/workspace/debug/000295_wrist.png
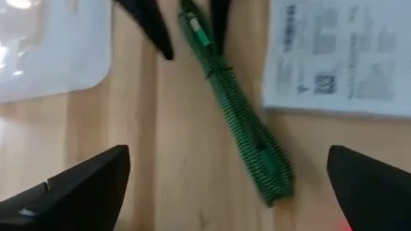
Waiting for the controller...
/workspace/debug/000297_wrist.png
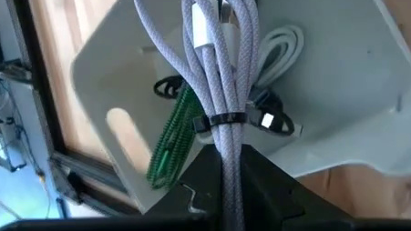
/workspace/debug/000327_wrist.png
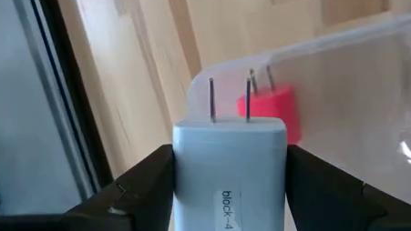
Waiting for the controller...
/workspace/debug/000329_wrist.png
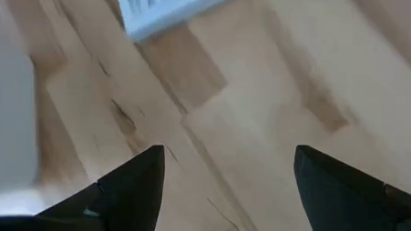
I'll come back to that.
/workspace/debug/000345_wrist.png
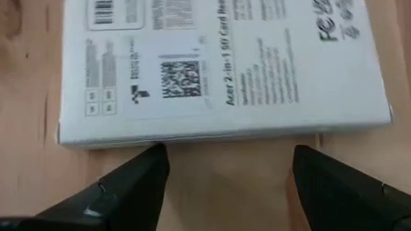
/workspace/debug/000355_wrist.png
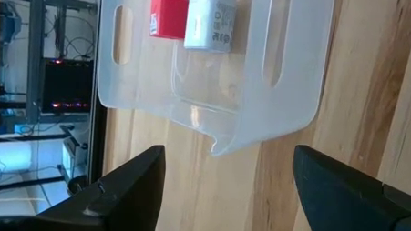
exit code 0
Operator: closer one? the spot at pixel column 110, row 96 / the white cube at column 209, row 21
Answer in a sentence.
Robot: Between the spot at pixel column 110, row 96 and the white cube at column 209, row 21, the one closer to the camera is the white cube at column 209, row 21.
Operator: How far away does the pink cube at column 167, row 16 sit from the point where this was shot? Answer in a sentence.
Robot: From the lens, the pink cube at column 167, row 16 is about 28.2 centimeters away.
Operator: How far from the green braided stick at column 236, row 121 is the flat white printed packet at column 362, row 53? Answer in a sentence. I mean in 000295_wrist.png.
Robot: The flat white printed packet at column 362, row 53 and the green braided stick at column 236, row 121 are 9.5 centimeters apart.
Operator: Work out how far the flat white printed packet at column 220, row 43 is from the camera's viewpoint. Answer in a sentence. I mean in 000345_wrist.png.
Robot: The camera sees the flat white printed packet at column 220, row 43 at a depth of 10.2 centimeters.
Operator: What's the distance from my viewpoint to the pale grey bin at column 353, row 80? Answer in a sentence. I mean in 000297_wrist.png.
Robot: The picture puts the pale grey bin at column 353, row 80 at a depth of 18.1 centimeters.
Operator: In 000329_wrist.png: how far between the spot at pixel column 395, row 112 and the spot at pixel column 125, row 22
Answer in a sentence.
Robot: From the spot at pixel column 395, row 112 to the spot at pixel column 125, row 22 it is 18.4 centimeters.
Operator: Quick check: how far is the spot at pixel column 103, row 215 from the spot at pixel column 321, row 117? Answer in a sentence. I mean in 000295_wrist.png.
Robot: The Euclidean distance from the spot at pixel column 103, row 215 to the spot at pixel column 321, row 117 measures 16.6 centimeters.
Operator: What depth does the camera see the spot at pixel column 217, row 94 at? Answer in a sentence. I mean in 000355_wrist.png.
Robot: The picture puts the spot at pixel column 217, row 94 at a depth of 27.2 centimeters.
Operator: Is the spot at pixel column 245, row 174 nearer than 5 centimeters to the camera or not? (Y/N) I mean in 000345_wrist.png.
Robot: N.
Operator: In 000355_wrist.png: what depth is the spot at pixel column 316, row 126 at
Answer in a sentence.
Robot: The camera is separated from the spot at pixel column 316, row 126 by 19.7 centimeters.
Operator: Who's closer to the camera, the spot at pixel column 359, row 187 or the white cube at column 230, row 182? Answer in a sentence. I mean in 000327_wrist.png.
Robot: Weighing the spot at pixel column 359, row 187 against the white cube at column 230, row 182 for camera distance, the nearer is the spot at pixel column 359, row 187.
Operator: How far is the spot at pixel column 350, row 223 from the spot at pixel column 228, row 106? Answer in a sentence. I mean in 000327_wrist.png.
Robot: The actual distance between the spot at pixel column 350, row 223 and the spot at pixel column 228, row 106 is close to 17.1 centimeters.
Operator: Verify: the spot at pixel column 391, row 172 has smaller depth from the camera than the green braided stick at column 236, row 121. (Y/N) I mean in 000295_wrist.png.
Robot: Y.
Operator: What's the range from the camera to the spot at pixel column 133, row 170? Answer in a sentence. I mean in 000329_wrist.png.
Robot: The camera sees the spot at pixel column 133, row 170 at a depth of 8.3 centimeters.
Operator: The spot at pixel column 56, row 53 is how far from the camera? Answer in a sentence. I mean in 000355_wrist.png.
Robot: The camera sees the spot at pixel column 56, row 53 at a depth of 283.4 centimeters.
